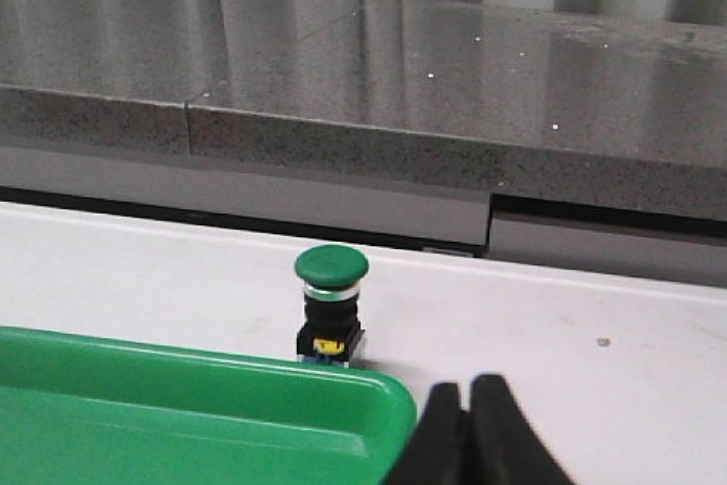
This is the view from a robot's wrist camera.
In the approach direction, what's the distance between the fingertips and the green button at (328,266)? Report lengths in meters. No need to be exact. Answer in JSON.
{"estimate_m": 0.25}
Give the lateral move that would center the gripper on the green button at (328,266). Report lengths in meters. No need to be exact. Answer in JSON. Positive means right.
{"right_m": -0.07}
